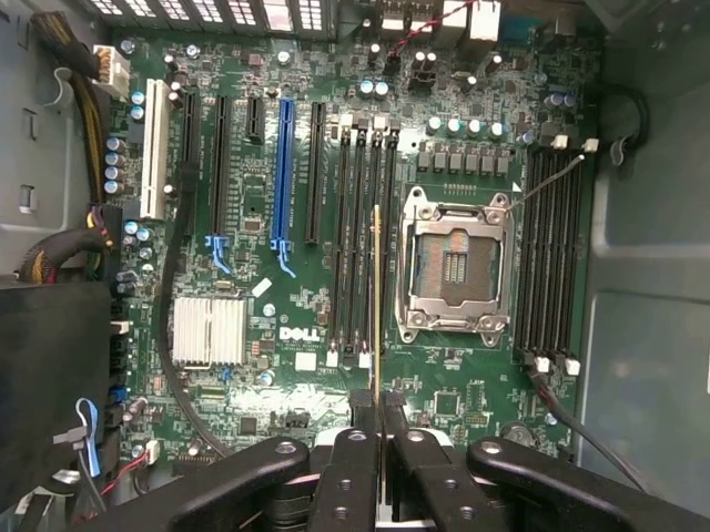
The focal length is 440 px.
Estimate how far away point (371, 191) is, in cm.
28.6
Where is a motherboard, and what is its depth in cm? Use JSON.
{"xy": [304, 135], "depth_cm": 28.5}
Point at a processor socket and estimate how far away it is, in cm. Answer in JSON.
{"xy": [455, 270], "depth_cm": 28.9}
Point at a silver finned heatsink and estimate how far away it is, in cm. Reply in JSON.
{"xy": [211, 326], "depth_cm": 28.1}
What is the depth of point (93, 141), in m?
0.267
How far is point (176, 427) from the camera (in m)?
0.290
